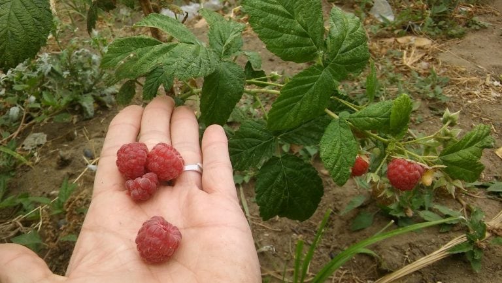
what is distance between the ripe red raspberry at (157, 240) and the green leaf at (157, 55) 0.088m.
Give the 3D distance separating pixel (129, 227) and pixel (207, 230). 0.043m.
For this image, determine the depth of the small green leaf at (346, 45). 0.274m.
